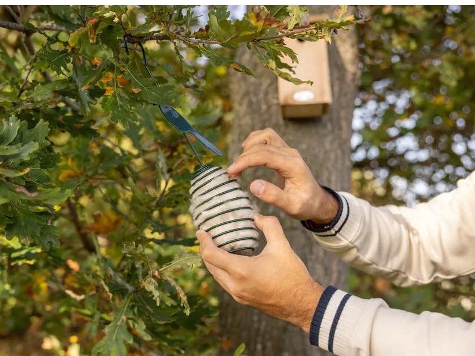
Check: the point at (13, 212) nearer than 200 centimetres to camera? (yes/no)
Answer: Yes.
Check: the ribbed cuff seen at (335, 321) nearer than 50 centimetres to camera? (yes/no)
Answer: No.
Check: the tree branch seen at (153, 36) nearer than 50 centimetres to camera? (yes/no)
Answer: No.
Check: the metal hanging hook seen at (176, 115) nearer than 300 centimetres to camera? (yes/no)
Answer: Yes.
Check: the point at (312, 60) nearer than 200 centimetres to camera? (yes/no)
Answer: Yes.
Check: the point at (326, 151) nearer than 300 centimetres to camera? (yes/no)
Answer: Yes.
